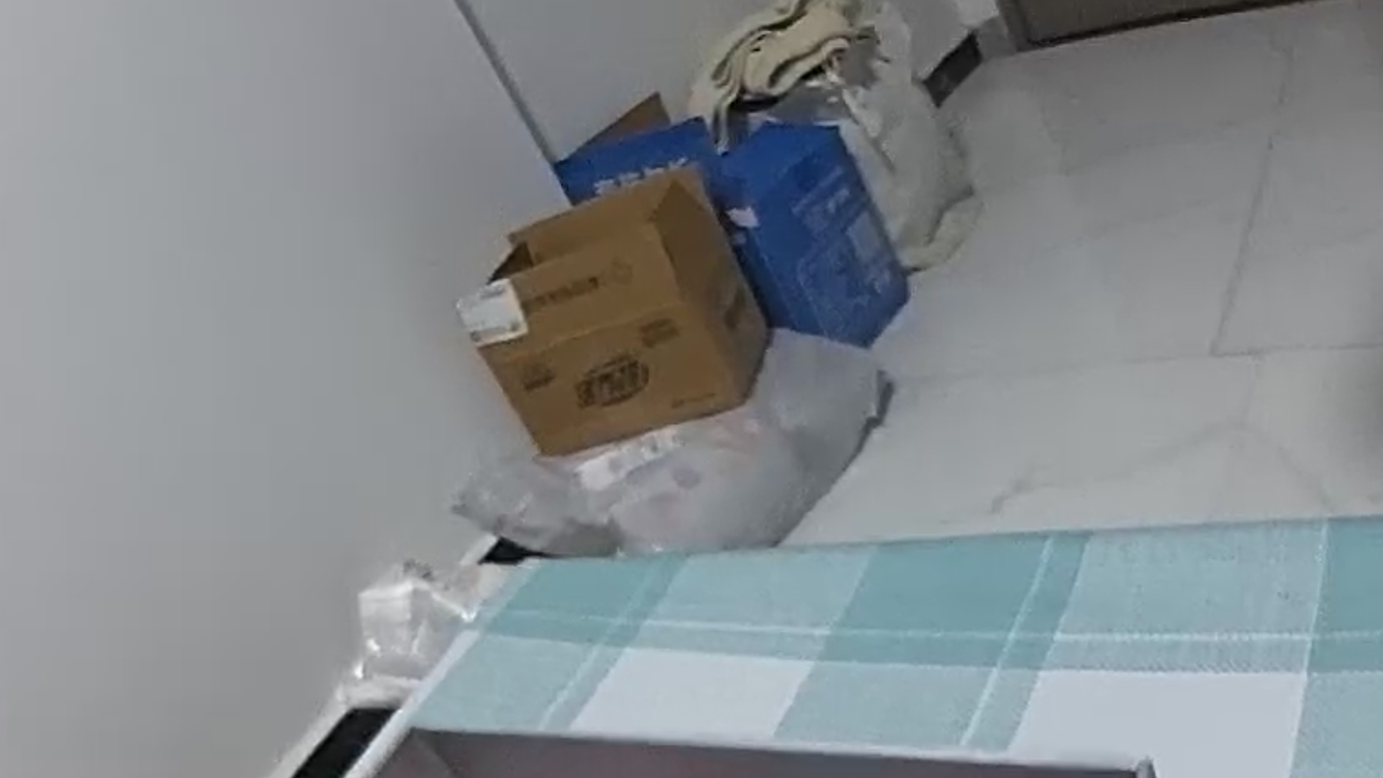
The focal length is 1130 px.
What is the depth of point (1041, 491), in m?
1.048
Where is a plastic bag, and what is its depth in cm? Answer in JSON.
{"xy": [713, 483], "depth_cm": 110.8}
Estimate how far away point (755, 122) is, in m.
1.427
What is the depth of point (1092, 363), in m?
1.184
